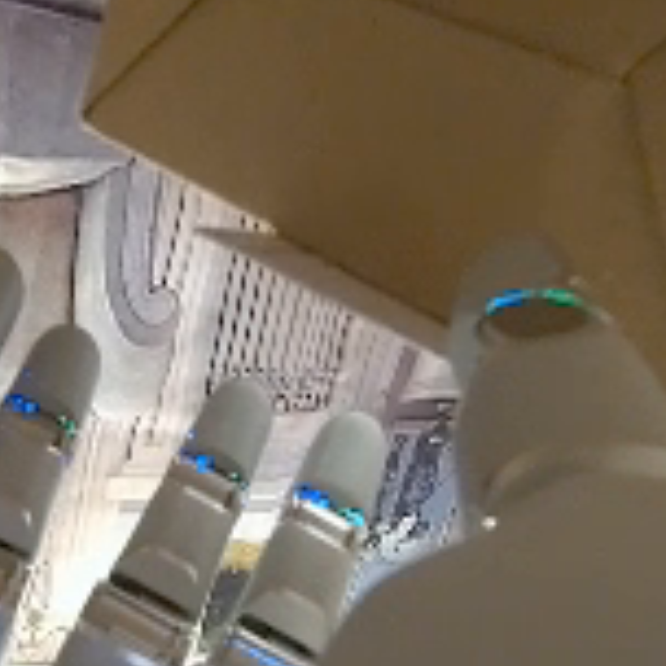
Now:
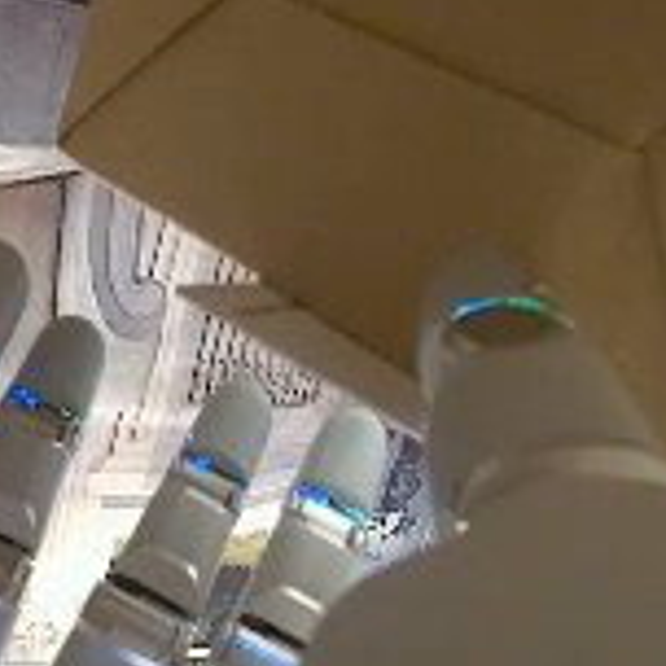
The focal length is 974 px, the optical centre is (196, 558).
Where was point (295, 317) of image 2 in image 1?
[306, 261]
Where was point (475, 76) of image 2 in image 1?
[469, 26]
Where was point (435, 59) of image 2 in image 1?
[432, 12]
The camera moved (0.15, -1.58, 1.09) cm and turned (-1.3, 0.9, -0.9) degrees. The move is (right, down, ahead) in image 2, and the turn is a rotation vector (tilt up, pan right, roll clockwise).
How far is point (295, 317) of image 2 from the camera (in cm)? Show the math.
In image 1: (306, 261)
Lens distortion: small, but non-square pixels can throw off triangulation
Depth by eye: about 16.3 cm
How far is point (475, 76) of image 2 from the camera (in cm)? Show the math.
In image 1: (469, 26)
Lens distortion: small, but non-square pixels can throw off triangulation
Depth by eye: about 14.3 cm
